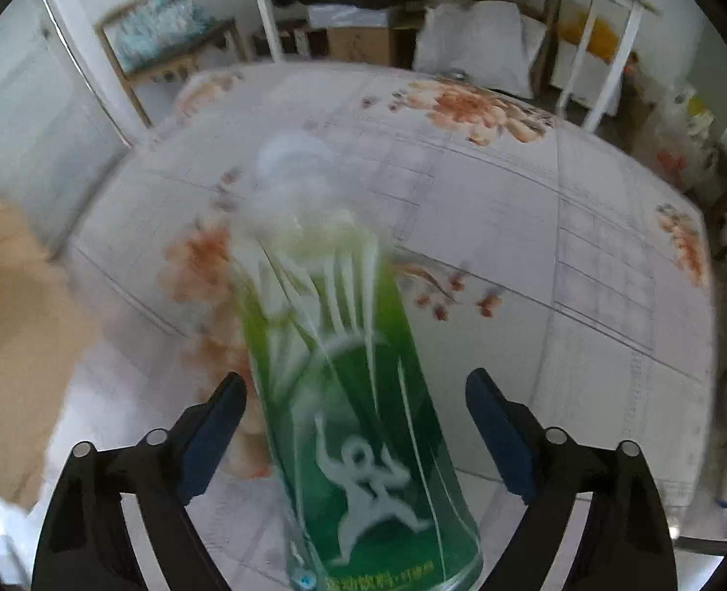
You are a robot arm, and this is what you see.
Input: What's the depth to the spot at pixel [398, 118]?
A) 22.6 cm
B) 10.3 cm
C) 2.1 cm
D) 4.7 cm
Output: A)
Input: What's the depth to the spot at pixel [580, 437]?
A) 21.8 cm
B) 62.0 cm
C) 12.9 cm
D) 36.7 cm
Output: C)
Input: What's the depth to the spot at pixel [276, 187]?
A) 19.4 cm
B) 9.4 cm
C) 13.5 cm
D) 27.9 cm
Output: A)
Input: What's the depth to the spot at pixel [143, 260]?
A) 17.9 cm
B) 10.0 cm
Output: A)
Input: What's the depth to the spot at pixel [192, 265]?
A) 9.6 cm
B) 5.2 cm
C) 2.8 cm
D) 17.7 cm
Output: D)
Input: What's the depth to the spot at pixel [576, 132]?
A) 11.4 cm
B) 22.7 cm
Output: B)
